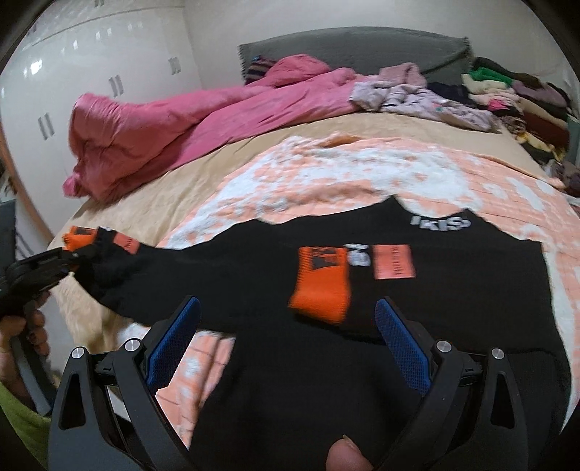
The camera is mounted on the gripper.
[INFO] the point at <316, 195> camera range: 0.34 m
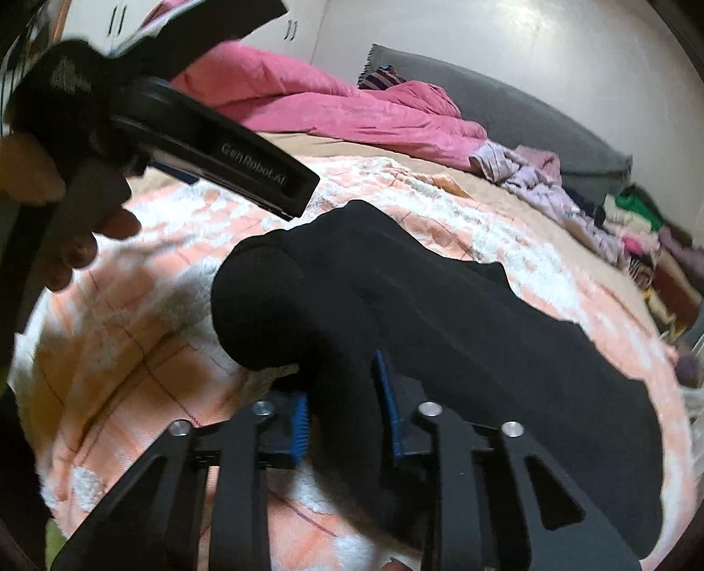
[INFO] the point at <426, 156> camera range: 0.75 m
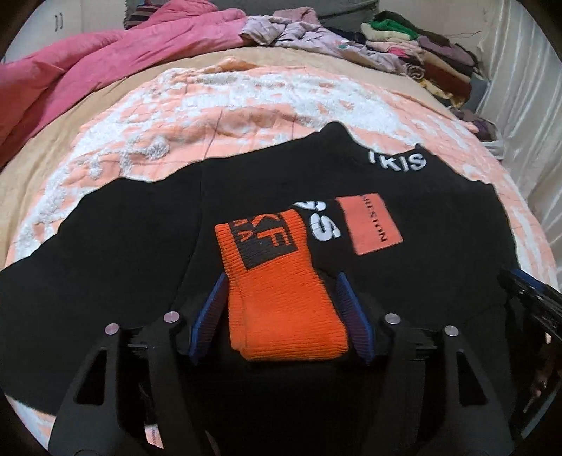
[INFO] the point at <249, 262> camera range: 0.11 m
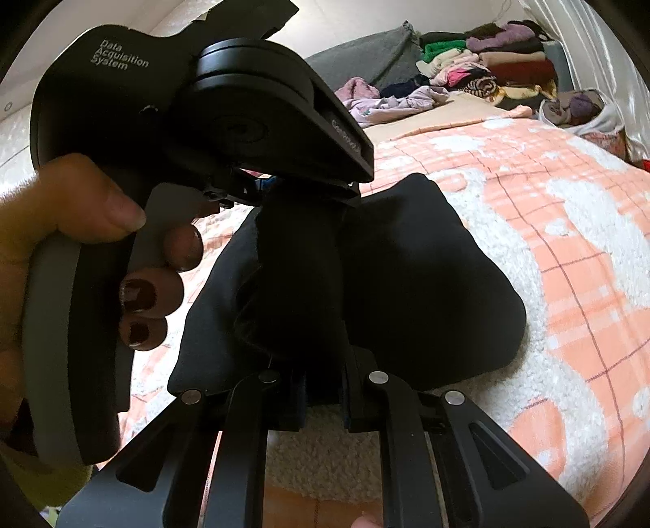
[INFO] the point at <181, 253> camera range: 0.07 m
